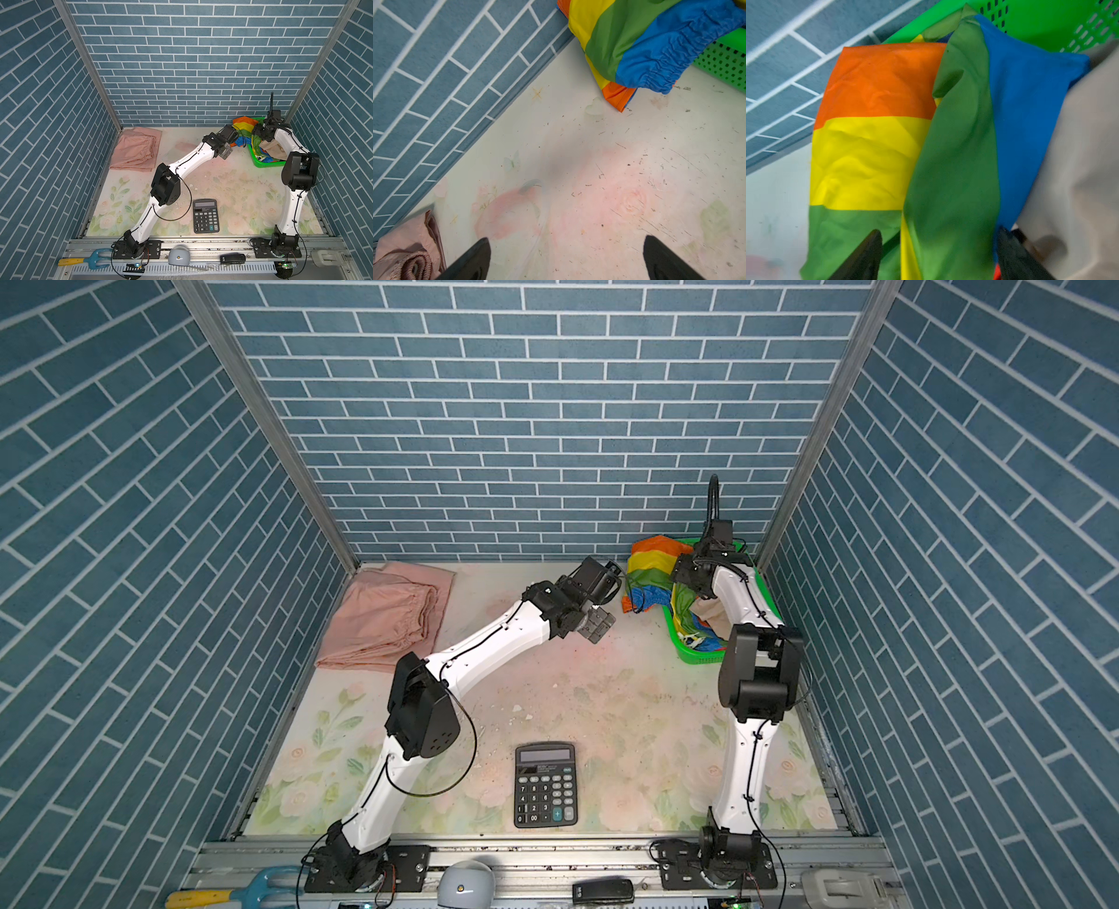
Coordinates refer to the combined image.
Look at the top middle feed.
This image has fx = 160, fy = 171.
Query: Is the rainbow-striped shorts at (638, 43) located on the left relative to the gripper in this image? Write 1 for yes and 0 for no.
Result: 0
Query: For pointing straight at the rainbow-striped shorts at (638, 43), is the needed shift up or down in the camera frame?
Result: up
